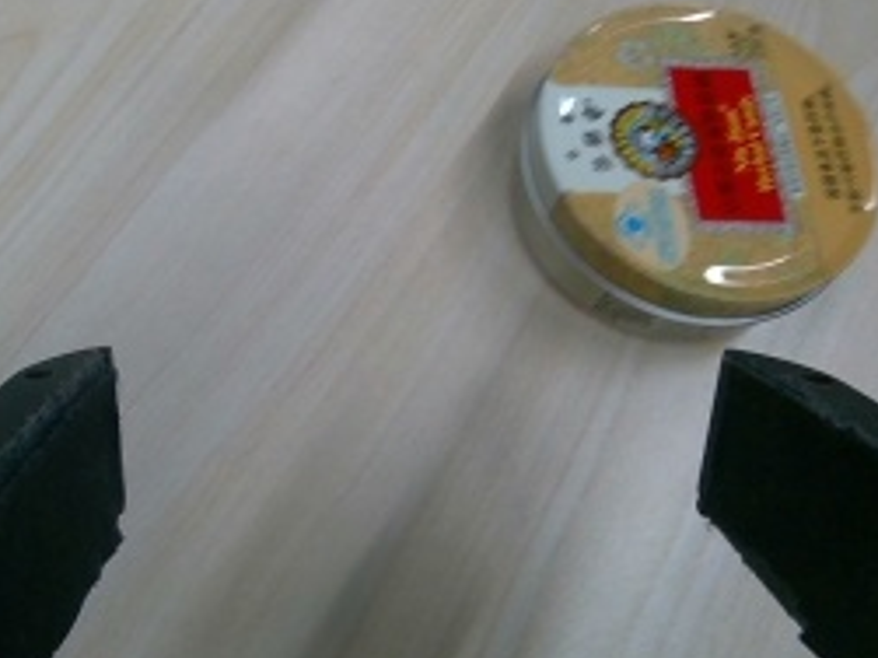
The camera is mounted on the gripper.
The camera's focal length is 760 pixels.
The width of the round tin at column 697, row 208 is 71 millimetres.
